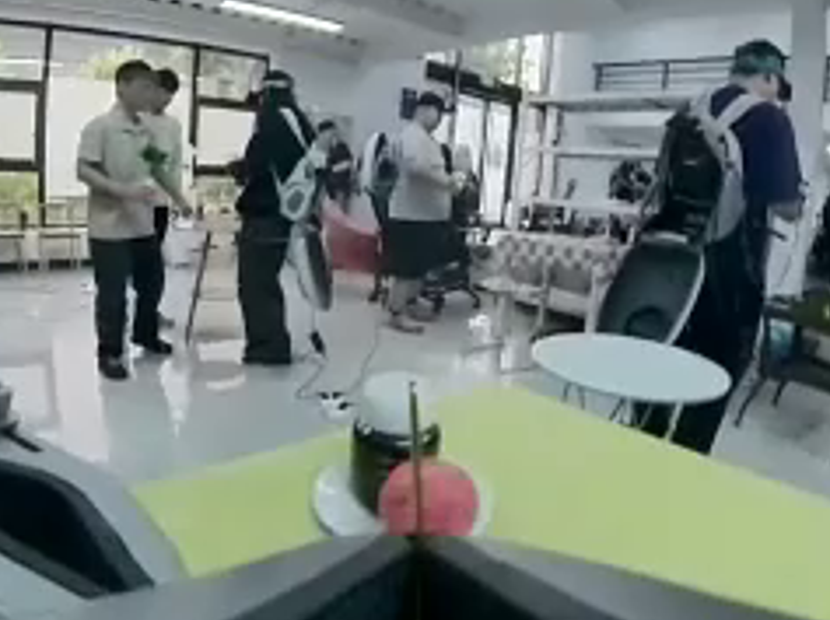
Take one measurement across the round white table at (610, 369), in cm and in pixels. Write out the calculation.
True size: about 44.4 cm
Endpoints: (535, 356), (725, 390)
Apparent size = sqrt((725 - 535)^2 + (390 - 356)^2) = 193 px
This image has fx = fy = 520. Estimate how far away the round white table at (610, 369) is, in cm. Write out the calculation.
Distance from the camera = focal length * true size / apparent size = 520 * 44.4 / 193 = 119.6 cm
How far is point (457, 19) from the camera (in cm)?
419.2
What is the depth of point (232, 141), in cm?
479.1
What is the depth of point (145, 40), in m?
4.226
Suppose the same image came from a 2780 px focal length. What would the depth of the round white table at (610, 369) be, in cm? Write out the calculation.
Distance from the camera = focal length * true size / apparent size = 2780 * 44.4 / 193 = 639.5 cm
